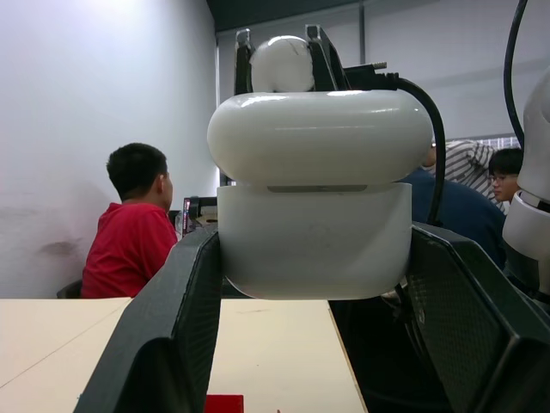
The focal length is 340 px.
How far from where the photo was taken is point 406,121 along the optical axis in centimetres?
7.4

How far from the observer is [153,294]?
65mm

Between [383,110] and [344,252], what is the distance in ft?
0.117

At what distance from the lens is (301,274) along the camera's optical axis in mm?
88

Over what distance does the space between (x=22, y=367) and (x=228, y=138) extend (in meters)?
0.538

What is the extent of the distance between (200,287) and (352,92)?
5.7cm

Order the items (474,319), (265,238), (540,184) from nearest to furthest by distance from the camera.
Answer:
(474,319)
(265,238)
(540,184)

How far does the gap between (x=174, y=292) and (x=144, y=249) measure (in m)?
0.963

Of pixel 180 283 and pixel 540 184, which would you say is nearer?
pixel 180 283

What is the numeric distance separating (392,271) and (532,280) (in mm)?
276

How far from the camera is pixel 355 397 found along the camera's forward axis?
1.161ft

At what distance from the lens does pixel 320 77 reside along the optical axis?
0.112 meters

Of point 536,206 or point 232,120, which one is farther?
point 536,206

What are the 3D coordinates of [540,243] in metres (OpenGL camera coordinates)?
(0.213, -0.028, -0.261)

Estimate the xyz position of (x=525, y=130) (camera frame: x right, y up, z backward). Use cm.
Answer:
(20.3, 6.2, -26.4)

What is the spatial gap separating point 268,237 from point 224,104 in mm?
34

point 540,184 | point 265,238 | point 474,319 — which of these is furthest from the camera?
point 540,184

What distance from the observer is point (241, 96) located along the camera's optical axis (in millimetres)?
80

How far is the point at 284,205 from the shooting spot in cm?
8.6

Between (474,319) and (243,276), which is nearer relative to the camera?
(474,319)

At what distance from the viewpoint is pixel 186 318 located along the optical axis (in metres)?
0.061

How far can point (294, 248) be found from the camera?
0.087m

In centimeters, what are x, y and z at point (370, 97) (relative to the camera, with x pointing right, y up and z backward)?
(2.3, 2.5, -7.7)
